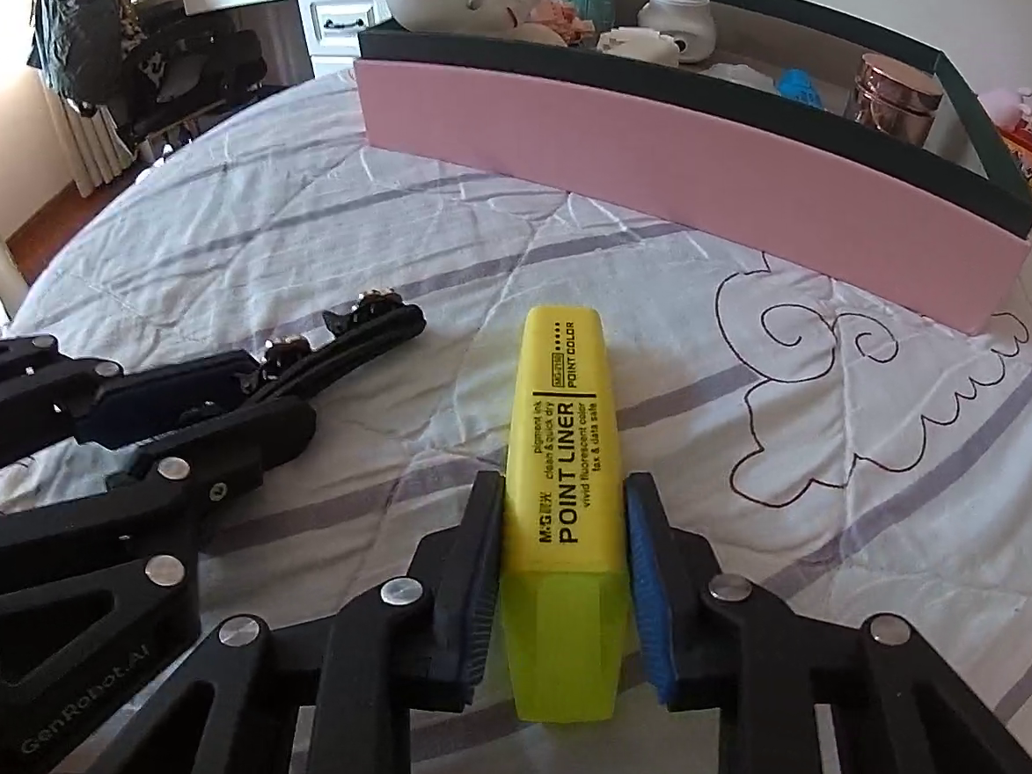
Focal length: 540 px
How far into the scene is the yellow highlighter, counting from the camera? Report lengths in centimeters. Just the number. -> 11
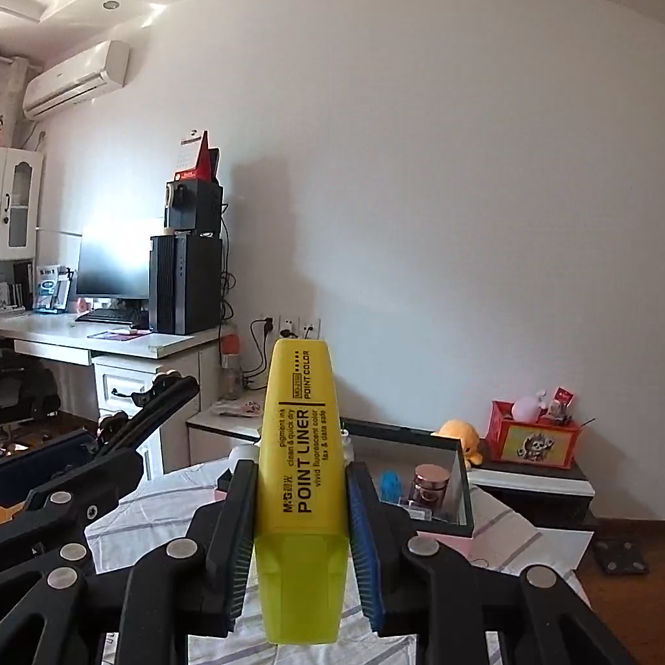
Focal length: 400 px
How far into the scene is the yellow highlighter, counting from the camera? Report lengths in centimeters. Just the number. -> 11
